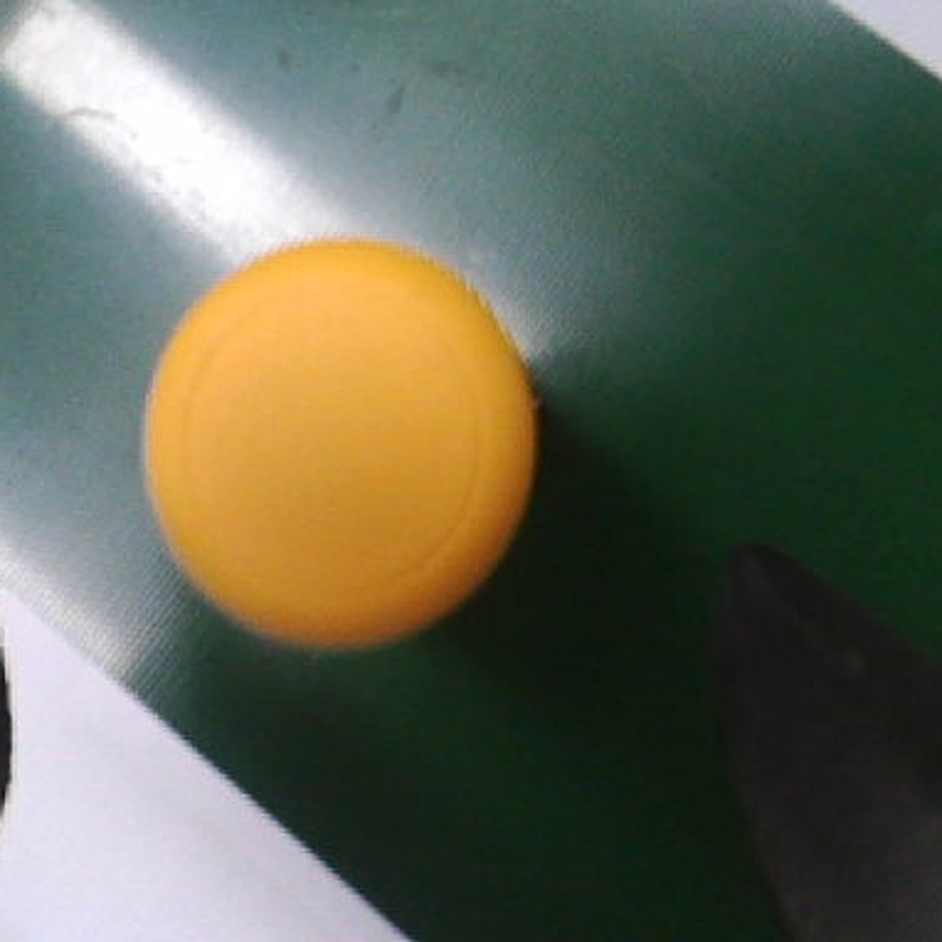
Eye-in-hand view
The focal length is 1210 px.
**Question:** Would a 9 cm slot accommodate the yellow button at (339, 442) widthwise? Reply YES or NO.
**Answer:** YES

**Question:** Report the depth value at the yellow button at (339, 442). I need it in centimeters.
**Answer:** 11.3

